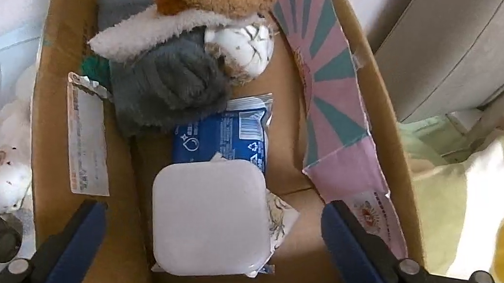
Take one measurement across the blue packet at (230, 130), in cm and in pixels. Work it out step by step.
Physical size ≈ 5.7 cm
Opposite edges: (179, 126), (267, 134)
Size in pixels = sqrt((267 - 179)^2 + (134 - 126)^2) = 88 px
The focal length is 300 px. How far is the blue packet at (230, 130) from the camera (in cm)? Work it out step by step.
Distance from the camera = focal length * physical size / size in pixels = 300 * 5.7 / 88 = 19.4 cm
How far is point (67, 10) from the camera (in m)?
0.163
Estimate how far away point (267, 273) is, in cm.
16.4
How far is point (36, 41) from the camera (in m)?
0.250
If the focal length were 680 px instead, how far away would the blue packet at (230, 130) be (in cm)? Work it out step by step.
Distance from the camera = focal length * physical size / size in pixels = 680 * 5.7 / 88 = 44.0 cm
